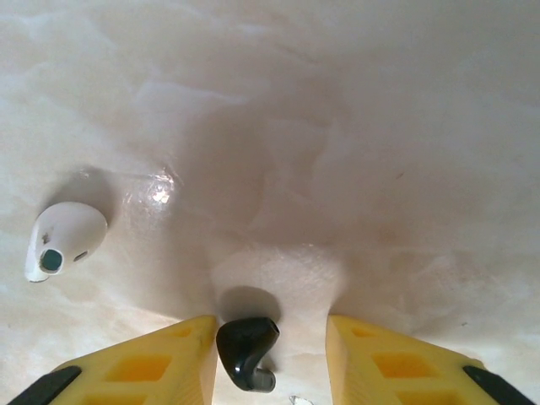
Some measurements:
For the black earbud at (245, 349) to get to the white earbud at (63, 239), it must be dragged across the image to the left.
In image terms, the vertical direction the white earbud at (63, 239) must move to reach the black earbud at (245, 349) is down.
